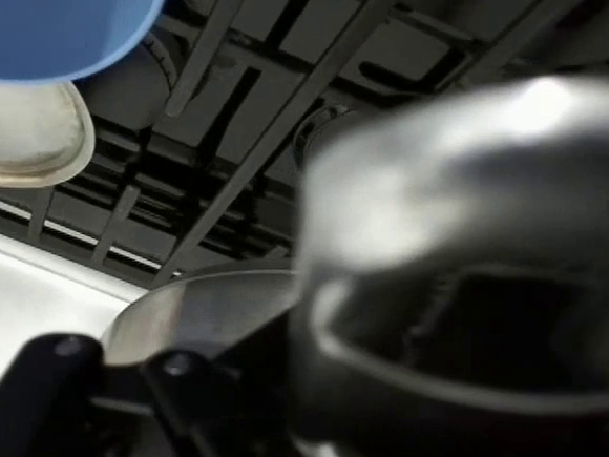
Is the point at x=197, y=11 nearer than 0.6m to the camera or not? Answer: Yes
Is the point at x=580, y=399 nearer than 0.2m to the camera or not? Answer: Yes
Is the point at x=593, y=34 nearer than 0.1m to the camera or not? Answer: No
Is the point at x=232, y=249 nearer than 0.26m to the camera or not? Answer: No
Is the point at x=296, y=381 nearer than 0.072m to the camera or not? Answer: No
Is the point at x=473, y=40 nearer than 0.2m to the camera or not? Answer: No
